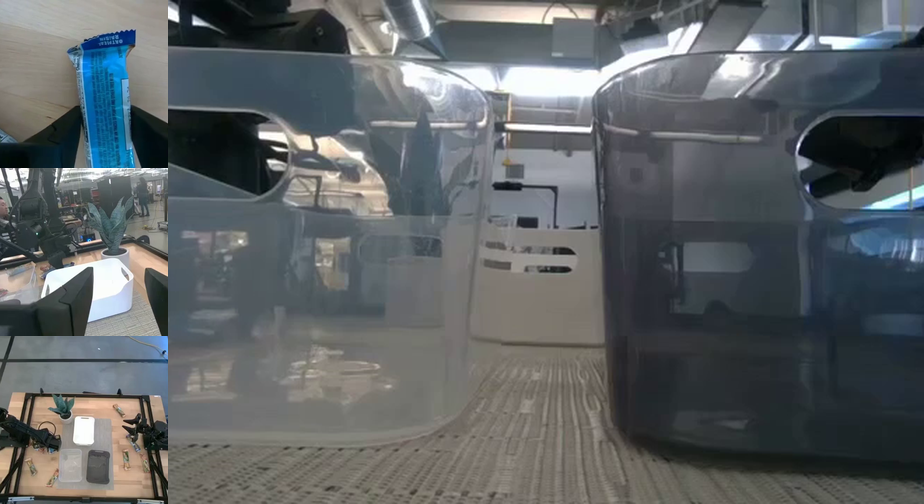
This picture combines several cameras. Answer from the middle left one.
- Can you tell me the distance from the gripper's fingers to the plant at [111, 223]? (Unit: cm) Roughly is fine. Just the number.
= 39
